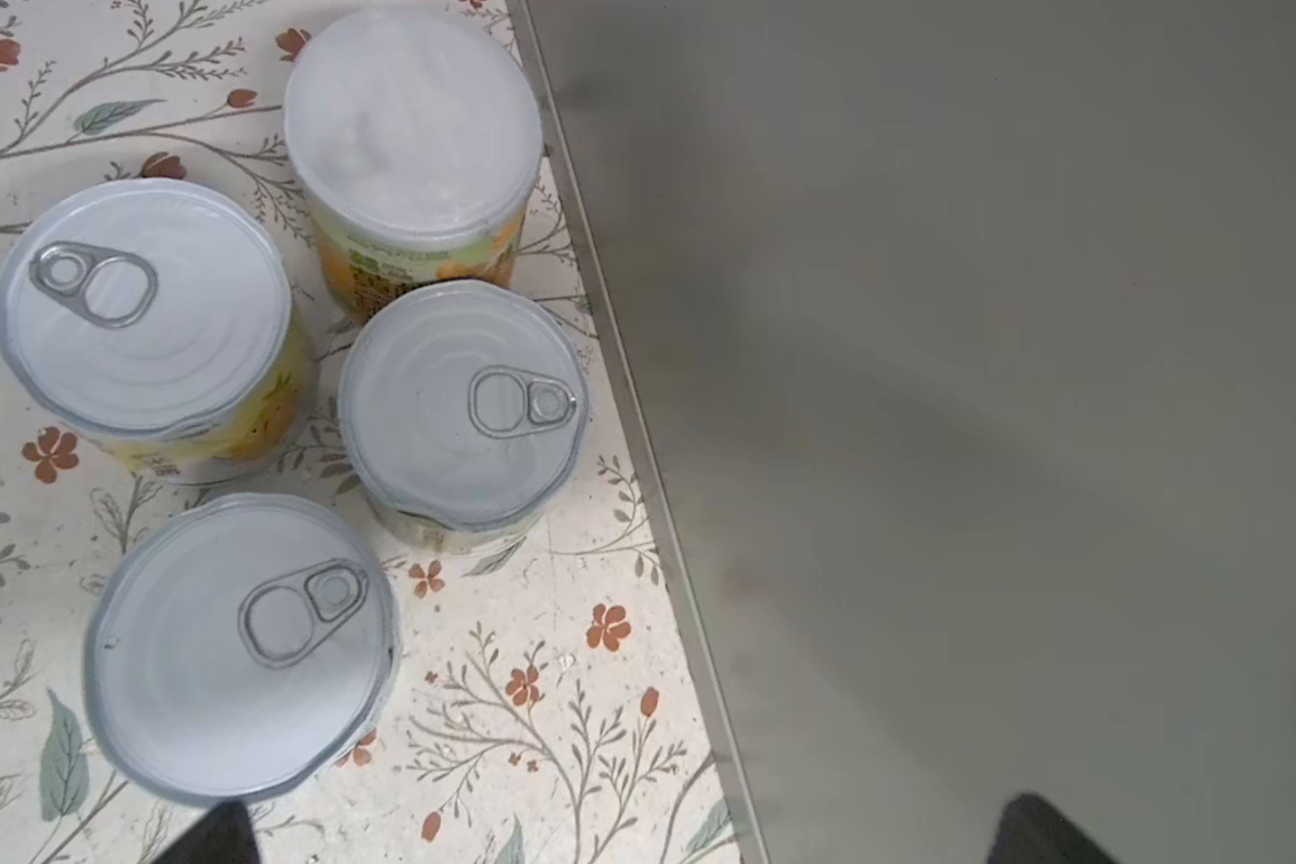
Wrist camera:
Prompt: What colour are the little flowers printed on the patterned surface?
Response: The little flowers are a rusty orange-red.

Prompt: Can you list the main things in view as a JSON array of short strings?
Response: ["three cans with pull tabs", "can with a plain whitish lid", "floral-patterned surface", "plain grey area", "dark gripper tips"]

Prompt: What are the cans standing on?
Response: A floral-patterned surface

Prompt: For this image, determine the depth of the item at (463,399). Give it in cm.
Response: 23.1

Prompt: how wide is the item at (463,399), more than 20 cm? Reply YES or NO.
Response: NO

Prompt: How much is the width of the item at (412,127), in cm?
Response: 7.3

